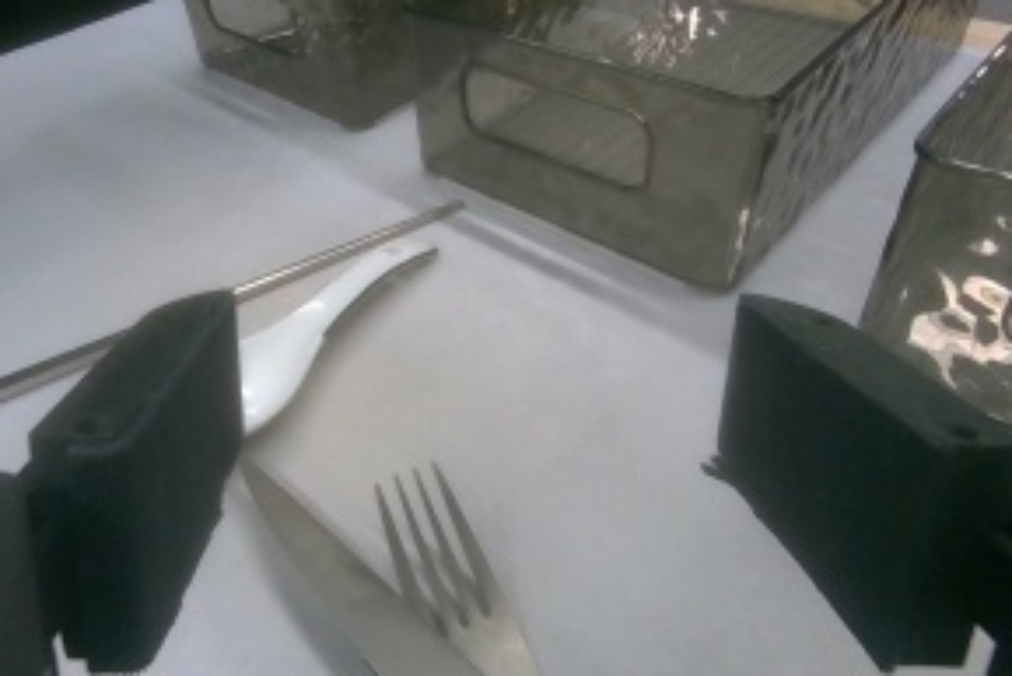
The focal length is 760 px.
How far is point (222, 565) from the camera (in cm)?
20.7
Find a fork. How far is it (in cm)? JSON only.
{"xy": [456, 597], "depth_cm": 19.4}
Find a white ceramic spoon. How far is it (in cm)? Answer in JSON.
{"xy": [274, 352], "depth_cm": 26.5}
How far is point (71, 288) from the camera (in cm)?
30.8
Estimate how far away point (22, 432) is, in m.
0.25
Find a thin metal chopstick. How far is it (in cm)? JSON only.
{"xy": [33, 376], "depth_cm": 27.1}
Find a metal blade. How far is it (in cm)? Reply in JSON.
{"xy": [414, 663], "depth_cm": 16.9}
